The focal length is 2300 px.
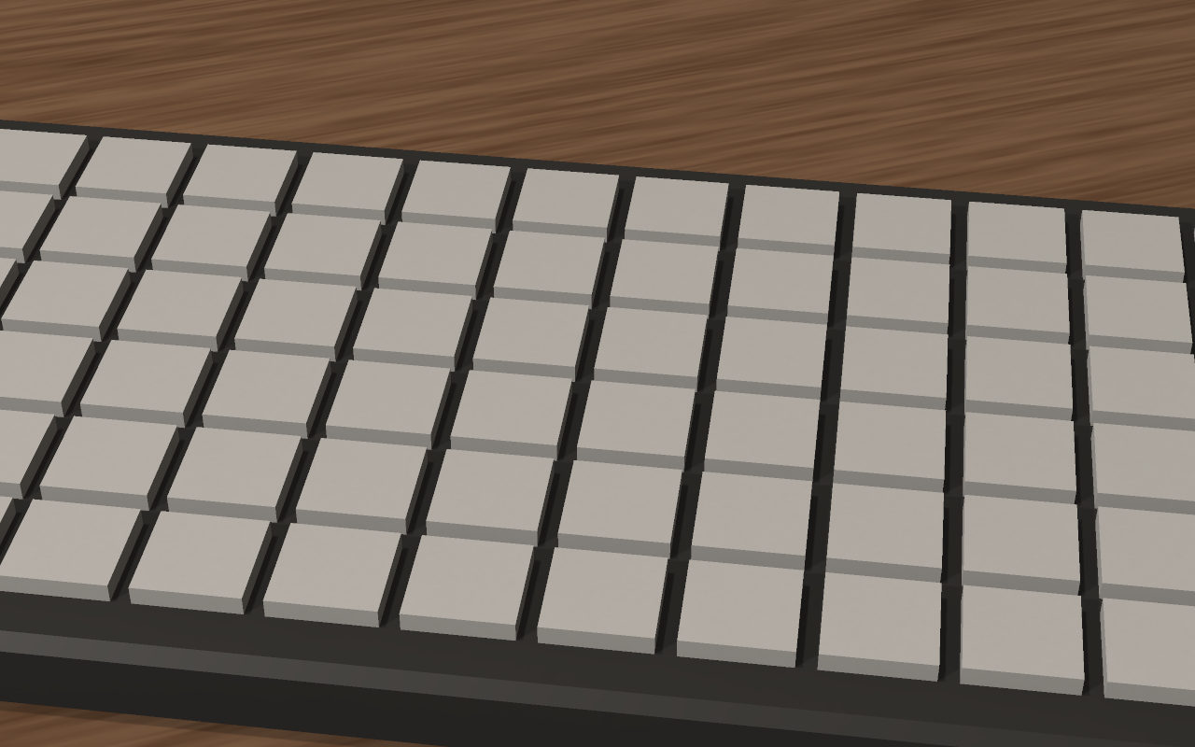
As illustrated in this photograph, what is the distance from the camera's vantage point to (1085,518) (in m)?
0.333

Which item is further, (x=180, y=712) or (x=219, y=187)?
(x=219, y=187)

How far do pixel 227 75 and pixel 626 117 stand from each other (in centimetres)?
8.1

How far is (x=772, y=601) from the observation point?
31.5 centimetres

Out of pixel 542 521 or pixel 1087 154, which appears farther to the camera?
pixel 1087 154

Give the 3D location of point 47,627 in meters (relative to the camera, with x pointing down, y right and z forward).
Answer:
(0.035, -0.075, 0.315)

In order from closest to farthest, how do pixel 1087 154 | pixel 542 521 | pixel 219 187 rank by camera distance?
pixel 542 521 → pixel 219 187 → pixel 1087 154

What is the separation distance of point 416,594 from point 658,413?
5.2 cm

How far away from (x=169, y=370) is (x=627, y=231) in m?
0.081

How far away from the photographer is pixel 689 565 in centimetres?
32.1

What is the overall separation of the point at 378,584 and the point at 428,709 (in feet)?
0.063

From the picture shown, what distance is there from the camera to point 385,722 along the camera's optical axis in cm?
31.3

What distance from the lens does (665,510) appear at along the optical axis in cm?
33.0

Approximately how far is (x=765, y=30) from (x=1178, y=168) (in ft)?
0.296

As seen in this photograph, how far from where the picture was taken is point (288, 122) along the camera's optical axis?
443 mm

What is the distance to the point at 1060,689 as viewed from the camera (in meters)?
0.305

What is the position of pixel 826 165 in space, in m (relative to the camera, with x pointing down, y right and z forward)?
(-0.039, 0.043, 0.431)

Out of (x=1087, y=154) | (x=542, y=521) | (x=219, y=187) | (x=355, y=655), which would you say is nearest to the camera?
(x=355, y=655)

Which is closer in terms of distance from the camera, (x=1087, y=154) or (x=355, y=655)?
(x=355, y=655)

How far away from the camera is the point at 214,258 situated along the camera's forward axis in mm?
378

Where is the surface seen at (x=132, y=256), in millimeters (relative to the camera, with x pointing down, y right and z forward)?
(-19, -77, 379)

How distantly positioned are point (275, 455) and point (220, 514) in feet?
0.042

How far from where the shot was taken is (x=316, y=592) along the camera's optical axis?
0.316m
